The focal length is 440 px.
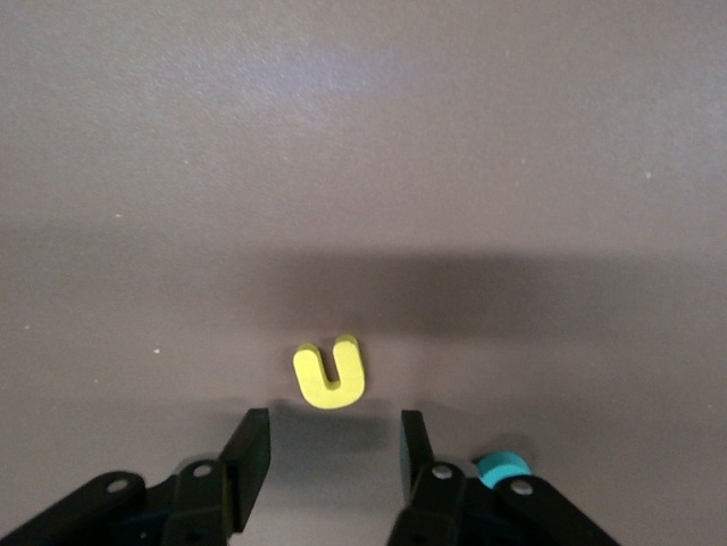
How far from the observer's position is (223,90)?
145 millimetres

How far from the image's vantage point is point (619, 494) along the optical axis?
0.174m

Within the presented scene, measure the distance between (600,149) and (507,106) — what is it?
3.6cm

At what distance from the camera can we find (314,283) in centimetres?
15.8

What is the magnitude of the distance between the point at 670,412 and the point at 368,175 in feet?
0.478

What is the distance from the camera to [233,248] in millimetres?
155

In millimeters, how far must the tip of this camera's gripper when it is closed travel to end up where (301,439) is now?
16

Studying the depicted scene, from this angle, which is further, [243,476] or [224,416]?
[224,416]

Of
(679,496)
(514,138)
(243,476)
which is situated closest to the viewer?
(243,476)

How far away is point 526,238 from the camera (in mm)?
155

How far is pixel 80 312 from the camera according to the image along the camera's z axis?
159mm

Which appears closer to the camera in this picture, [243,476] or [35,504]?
[243,476]

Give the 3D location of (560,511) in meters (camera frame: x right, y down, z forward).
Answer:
(0.044, 0.054, 0.099)

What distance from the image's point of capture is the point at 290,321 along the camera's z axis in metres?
0.160

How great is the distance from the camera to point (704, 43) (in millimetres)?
143

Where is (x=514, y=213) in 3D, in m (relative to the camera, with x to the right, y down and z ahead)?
(0.051, -0.021, 0.153)

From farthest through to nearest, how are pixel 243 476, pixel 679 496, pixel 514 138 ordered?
pixel 679 496
pixel 514 138
pixel 243 476

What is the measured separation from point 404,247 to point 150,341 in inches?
3.92

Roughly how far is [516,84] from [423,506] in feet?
0.426

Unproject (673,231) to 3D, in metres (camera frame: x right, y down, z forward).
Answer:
(0.108, -0.015, 0.154)

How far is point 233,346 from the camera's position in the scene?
16.2cm

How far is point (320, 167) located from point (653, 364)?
5.61 inches

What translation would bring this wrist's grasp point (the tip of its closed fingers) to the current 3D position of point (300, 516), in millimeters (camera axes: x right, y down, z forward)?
(-16, 38, 12)

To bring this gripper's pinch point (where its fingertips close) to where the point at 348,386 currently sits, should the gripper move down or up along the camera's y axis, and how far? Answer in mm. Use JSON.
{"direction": "up", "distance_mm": 20}

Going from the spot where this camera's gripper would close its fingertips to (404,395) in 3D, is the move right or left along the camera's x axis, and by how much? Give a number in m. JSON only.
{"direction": "right", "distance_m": 0.025}

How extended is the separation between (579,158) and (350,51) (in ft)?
0.280

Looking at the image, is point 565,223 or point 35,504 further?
point 35,504
